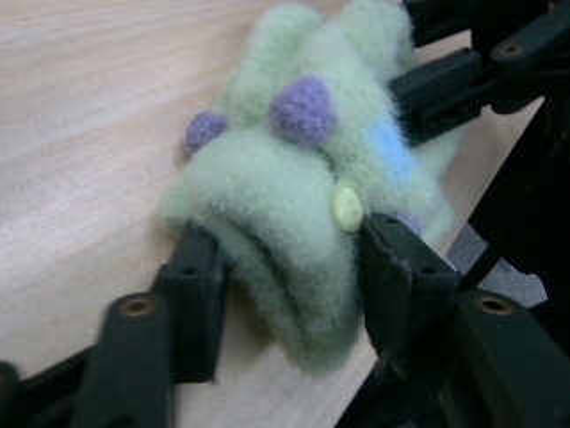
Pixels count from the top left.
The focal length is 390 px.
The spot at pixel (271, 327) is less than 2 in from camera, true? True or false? false
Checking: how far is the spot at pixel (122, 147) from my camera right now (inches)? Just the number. 4.3
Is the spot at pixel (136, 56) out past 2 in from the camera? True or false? true
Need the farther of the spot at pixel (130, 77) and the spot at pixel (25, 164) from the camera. spot at pixel (130, 77)
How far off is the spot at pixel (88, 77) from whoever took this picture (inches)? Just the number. 4.4
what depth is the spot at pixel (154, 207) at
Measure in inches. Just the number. 4.2
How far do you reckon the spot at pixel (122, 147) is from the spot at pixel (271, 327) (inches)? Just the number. 2.6
